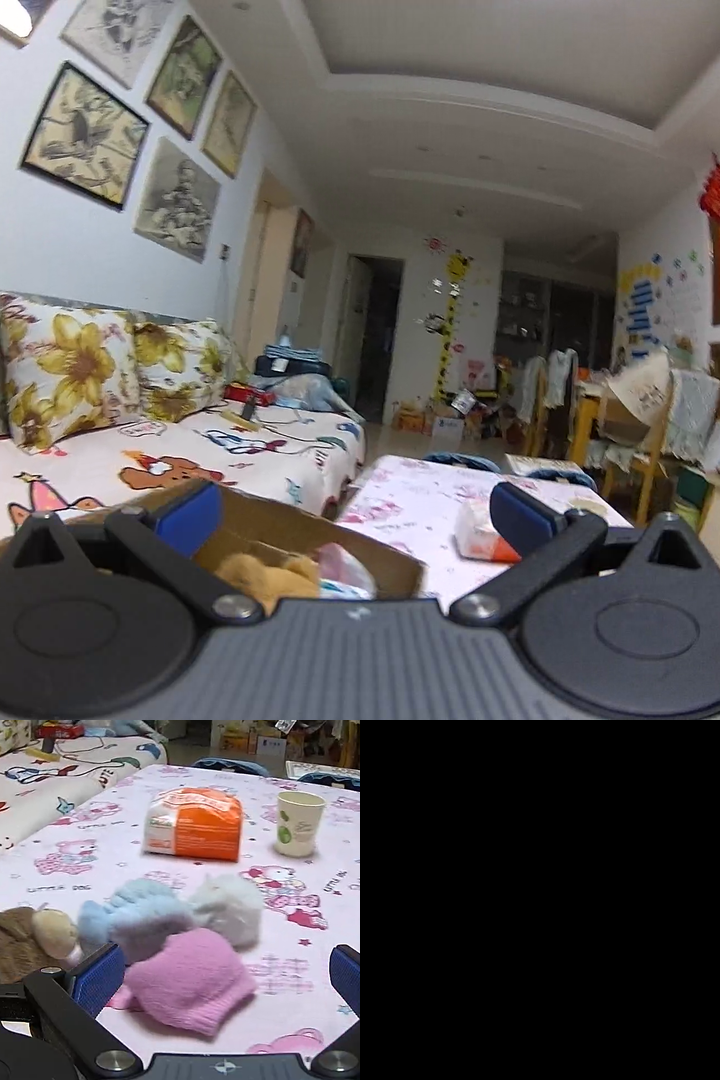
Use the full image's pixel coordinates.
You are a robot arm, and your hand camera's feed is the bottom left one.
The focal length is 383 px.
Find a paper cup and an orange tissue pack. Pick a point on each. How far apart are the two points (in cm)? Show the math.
Paper cup: pixel (298, 822), depth ≈ 46.9 cm
Orange tissue pack: pixel (195, 829), depth ≈ 44.0 cm
Gap across the image ≈ 12.6 cm
Depth gap = 46.9 - 44.0 = 2.9 cm
Straight-line distance = √(gap across the image² + depth gap²) = √(12.6² + 2.9²) = 12.9 cm
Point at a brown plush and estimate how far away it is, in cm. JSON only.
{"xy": [14, 939], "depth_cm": 21.2}
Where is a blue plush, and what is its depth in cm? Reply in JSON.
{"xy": [134, 910], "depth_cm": 25.5}
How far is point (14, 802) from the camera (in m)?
0.874
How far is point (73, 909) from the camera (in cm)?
33.4
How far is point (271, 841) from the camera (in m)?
0.532
